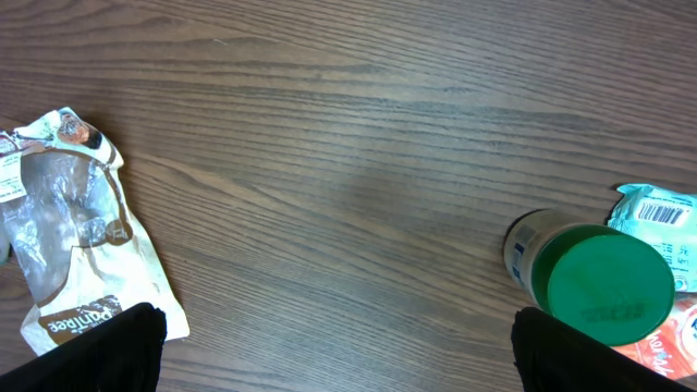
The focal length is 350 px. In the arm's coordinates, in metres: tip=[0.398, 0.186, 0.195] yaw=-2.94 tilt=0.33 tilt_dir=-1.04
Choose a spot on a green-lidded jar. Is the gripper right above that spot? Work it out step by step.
Green-lidded jar: pixel (594, 276)
Spot straight below the gripper: (372, 209)
Offset right in the picture ≈ 0.126 m
Offset up in the picture ≈ -0.021 m
Picture right, in the arm's axes = (cos(yaw), sin(yaw)) = (cos(-2.94), sin(-2.94)) = (-0.980, -0.200)
Picture up, in the arm's axes = (-sin(yaw), cos(yaw)) = (0.200, -0.980)
Move = offset right × picture right + offset up × picture up = 0.126 × (-0.980, -0.200) + (-0.021) × (0.200, -0.980) = (-0.128, -0.005) m
Target = tip + move = (0.398, 0.186) + (-0.128, -0.005) = (0.270, 0.181) m
Length of the move = √((-0.128)² + (-0.005)²) = 0.128 m
Lined up (within 0.02 m)? 0.128 ≥ 0.02, so no
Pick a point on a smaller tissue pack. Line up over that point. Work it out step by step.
Smaller tissue pack: pixel (655, 216)
Spot straight below the gripper: (372, 209)
Offset right in the picture ≈ 0.199 m
Offset up in the picture ≈ 0.004 m
Picture right, in the arm's axes = (cos(yaw), sin(yaw)) = (cos(-2.94), sin(-2.94)) = (-0.980, -0.200)
Picture up, in the arm's axes = (-sin(yaw), cos(yaw)) = (0.200, -0.980)
Move = offset right × picture right + offset up × picture up = 0.199 × (-0.980, -0.200) + 0.004 × (0.200, -0.980) = (-0.194, -0.044) m
Target = tip + move = (0.398, 0.186) + (-0.194, -0.044) = (0.204, 0.142) m
Length of the move = √((-0.194)² + (-0.044)²) = 0.199 m
Lined up already (within 0.02 m)? 0.199 ≥ 0.02, so no
